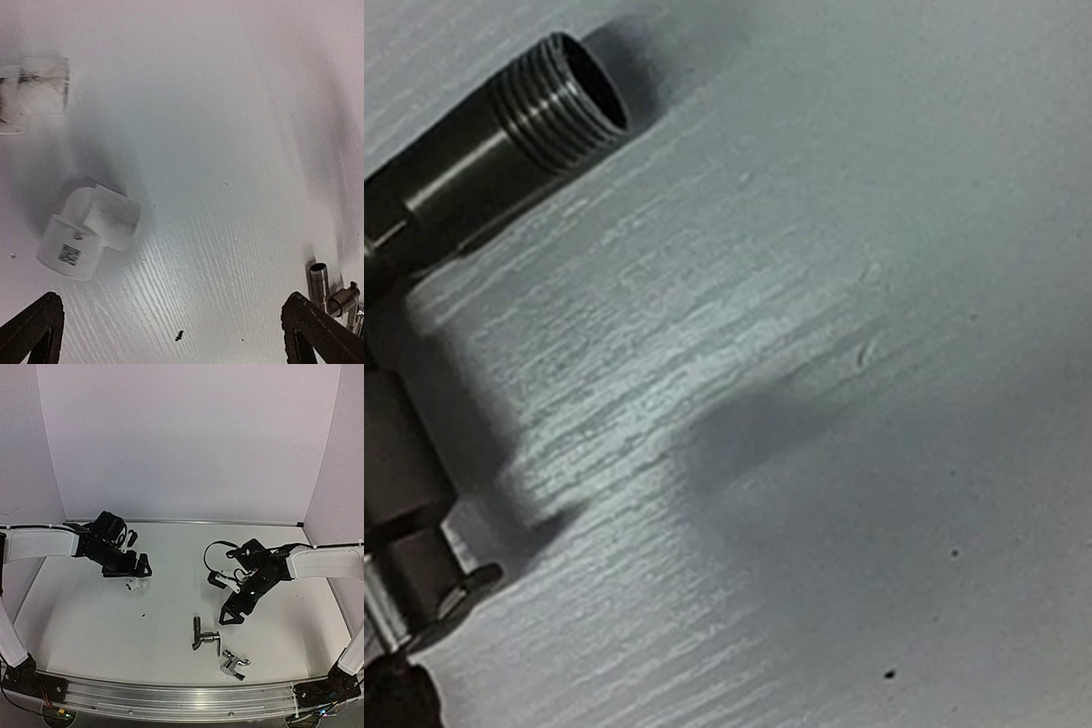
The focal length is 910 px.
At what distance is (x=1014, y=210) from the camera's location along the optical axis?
132 millimetres

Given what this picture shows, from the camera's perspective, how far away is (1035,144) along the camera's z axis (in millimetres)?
130

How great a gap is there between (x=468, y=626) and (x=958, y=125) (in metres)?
0.126

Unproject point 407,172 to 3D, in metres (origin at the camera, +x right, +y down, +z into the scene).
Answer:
(-0.050, -0.028, 0.135)

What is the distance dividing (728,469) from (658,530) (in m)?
0.017

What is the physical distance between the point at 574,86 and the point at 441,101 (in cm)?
3.8

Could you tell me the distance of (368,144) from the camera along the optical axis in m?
0.156

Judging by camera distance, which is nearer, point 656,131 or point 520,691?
point 656,131

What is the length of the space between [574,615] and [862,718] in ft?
0.177

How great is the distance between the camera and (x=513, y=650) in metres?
0.165

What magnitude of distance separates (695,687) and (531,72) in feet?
0.351

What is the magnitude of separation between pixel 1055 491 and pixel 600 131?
3.54 inches

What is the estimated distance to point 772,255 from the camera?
0.142m

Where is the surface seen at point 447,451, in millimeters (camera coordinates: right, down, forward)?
(-51, 16, 161)

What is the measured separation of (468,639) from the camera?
0.548 ft

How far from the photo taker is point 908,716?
0.491ft

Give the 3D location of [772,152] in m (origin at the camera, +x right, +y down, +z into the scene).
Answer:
(0.007, -0.033, 0.139)

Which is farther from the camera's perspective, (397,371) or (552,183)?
(397,371)

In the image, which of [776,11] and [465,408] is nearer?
[776,11]

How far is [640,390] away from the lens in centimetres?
15.0

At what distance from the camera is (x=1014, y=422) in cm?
13.7
